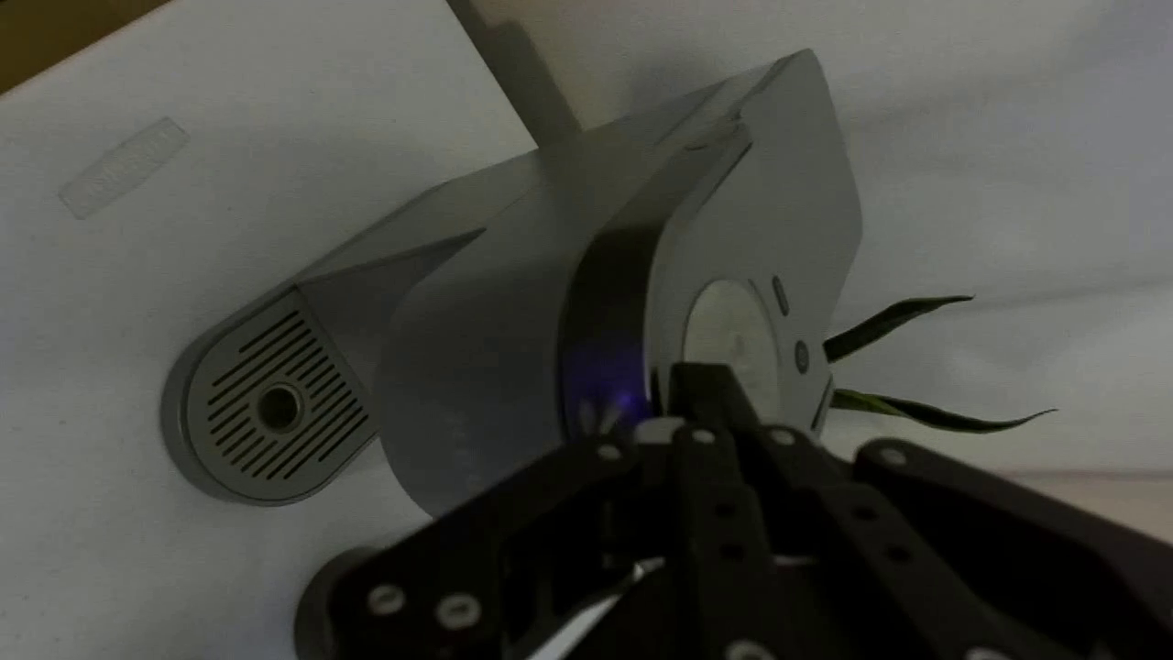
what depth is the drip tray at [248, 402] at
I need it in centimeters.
Estimated at 37.3 cm.
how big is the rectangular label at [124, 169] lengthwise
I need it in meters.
Around 0.074 m, longest side.
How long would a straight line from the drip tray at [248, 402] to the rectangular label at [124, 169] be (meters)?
About 0.138 m apart.
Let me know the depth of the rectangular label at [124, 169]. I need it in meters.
It's 0.354 m away.
